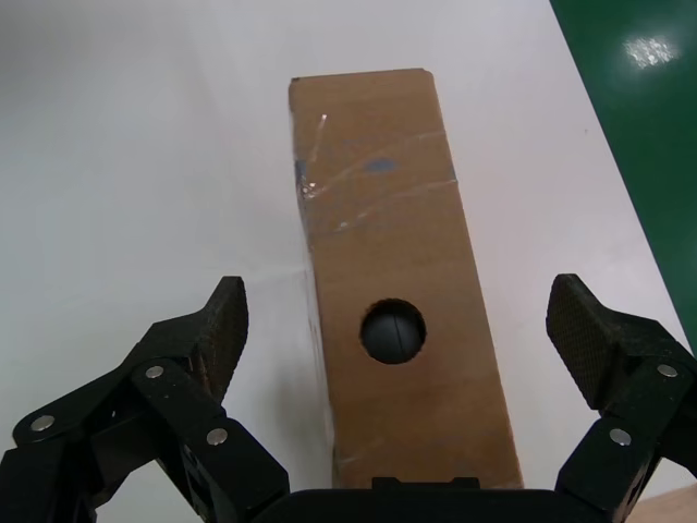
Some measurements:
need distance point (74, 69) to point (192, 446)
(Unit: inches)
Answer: 17.7 inches
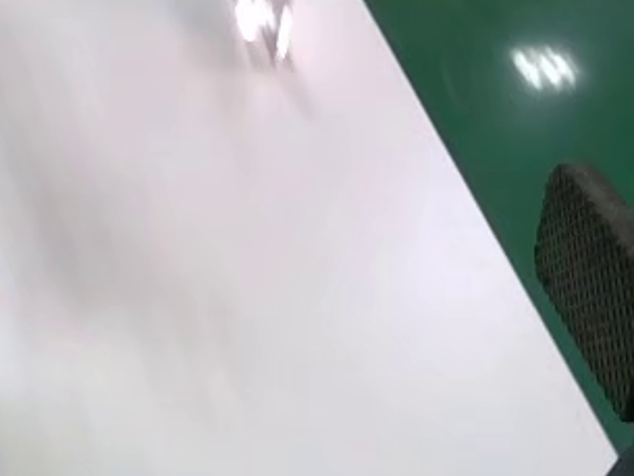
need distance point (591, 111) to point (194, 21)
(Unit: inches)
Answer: 39.3 inches
